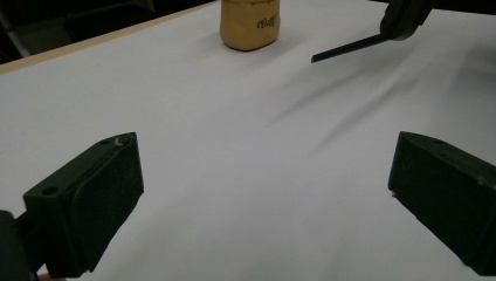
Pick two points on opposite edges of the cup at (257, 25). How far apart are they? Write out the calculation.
Physical span ≈ 7.8 cm
Endpoints: (220, 25), (279, 25)
Apparent span = 279 - 220 = 59 px
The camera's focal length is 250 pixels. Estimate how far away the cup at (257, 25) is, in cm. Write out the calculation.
Distance = focal length × physical span / apparent span = 250 × 7.8 / 59 = 33.1 cm
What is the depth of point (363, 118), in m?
0.23
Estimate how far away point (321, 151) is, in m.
0.20
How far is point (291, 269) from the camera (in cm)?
13.5
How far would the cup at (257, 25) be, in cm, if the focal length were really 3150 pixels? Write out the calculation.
Distance = focal length × physical span / apparent span = 3150 × 7.8 / 59 = 416.4 cm
